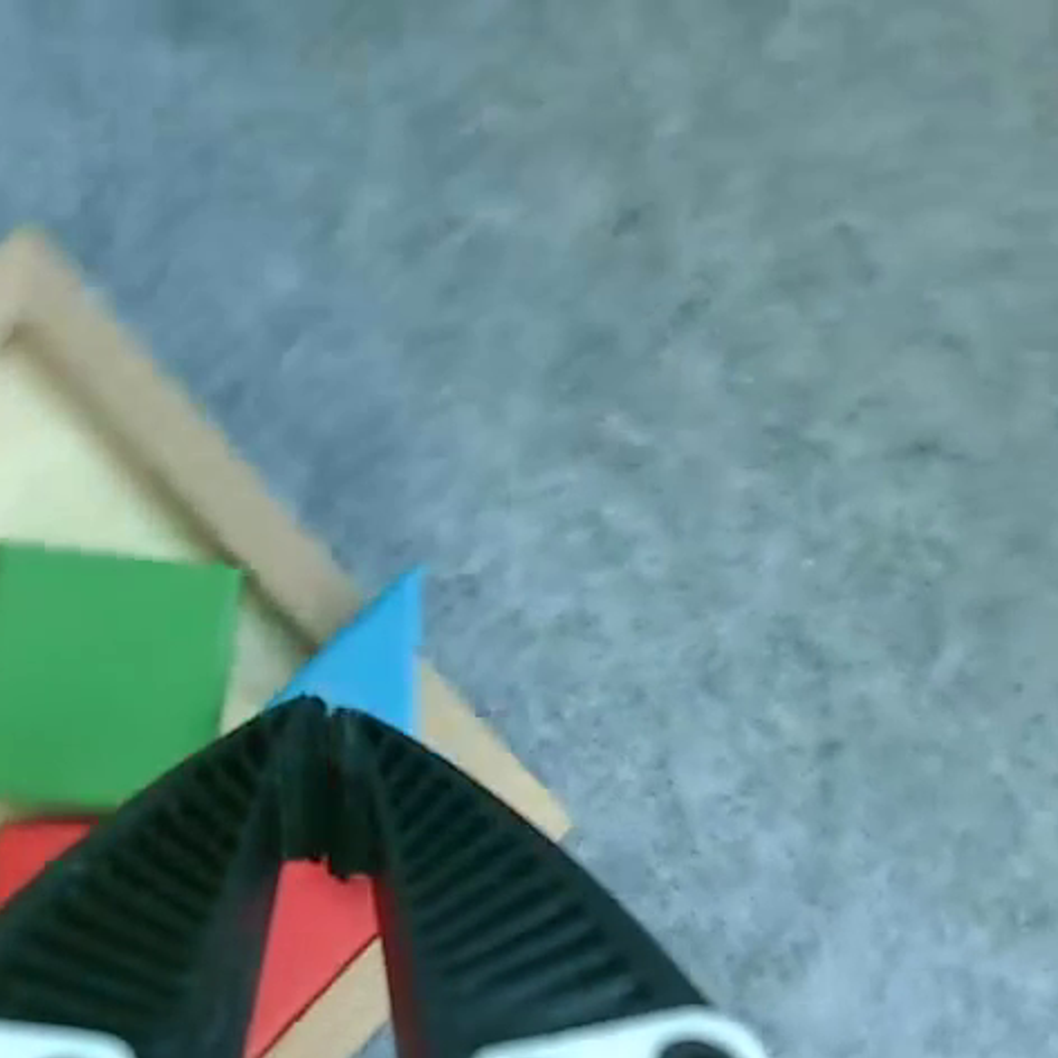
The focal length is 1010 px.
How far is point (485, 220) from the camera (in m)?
0.17
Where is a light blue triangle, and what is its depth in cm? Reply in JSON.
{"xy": [368, 646], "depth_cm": 14.0}
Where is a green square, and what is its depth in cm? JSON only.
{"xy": [95, 669], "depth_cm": 14.3}
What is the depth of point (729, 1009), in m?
0.16
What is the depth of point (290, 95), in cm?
16.5
